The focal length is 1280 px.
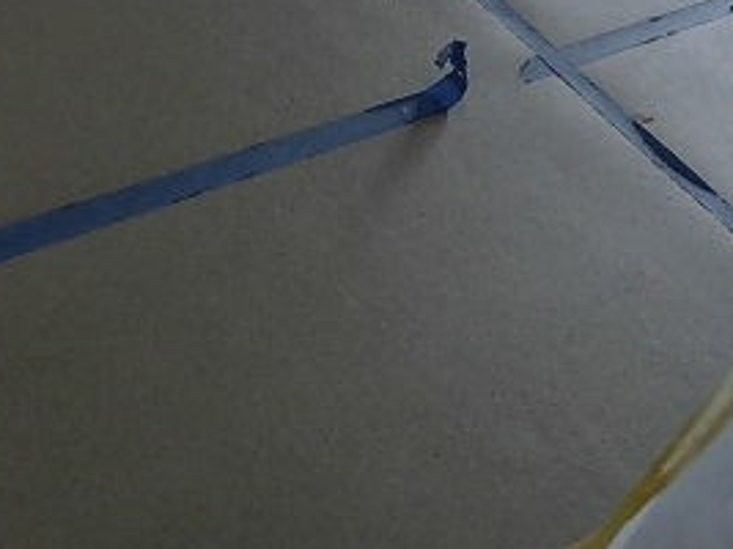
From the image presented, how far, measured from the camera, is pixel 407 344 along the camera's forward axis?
1.097ft

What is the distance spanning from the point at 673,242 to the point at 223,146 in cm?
14.2

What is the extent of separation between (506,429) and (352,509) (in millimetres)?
50

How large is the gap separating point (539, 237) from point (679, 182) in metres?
0.07

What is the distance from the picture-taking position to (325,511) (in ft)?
0.96

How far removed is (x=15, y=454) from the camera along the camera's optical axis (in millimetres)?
282

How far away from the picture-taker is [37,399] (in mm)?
292

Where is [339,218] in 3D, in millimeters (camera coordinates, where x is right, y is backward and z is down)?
(-7, -360, -16)

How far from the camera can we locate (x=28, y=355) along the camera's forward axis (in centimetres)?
29.9

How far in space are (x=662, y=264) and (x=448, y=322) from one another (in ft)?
0.27

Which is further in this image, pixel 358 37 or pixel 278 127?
pixel 358 37

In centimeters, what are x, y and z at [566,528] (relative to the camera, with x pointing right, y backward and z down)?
(4.8, -30.8, 6.1)

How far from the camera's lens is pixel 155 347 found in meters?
0.31

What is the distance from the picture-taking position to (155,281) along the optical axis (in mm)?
325

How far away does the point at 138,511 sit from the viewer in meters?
0.28

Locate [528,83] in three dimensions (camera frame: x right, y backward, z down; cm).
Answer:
(5.6, -43.3, -6.6)

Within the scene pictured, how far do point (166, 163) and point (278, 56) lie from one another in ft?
0.22

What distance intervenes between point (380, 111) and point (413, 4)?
0.07m

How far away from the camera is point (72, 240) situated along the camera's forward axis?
32.7cm
